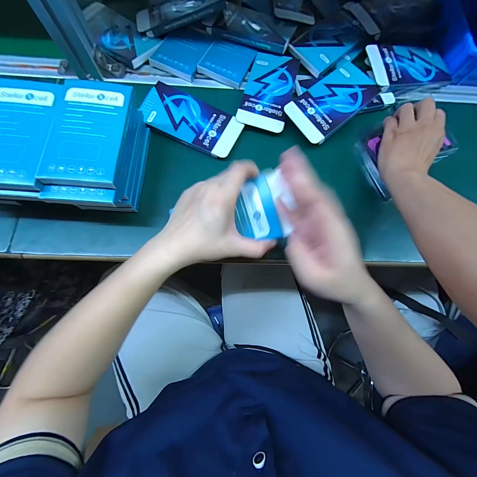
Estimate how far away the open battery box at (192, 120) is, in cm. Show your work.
Endpoints: (145, 98), (236, 142)
Real size ≈ 15.7 cm
Apparent size = sqrt((236 - 145)^2 + (142 - 98)^2) = 101 px
Focal length ≈ 220 px
Distance from the camera = focal length * real size / apparent size = 220 * 15.7 / 101 = 34.2 cm
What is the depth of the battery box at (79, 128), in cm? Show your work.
Endpoints: (86, 81), (87, 187)
Real size ≈ 12.3 cm
Apparent size = sqrt((87 - 86)^2 + (187 - 81)^2) = 106 px
Distance from the camera = focal length * real size / apparent size = 220 * 12.3 / 106 = 25.5 cm
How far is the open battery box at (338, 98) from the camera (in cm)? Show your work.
Endpoints: (299, 129), (364, 73)
Real size ≈ 13.8 cm
Apparent size = sqrt((364 - 299)^2 + (129 - 73)^2) = 86 px
Distance from the camera = focal length * real size / apparent size = 220 * 13.8 / 86 = 35.3 cm
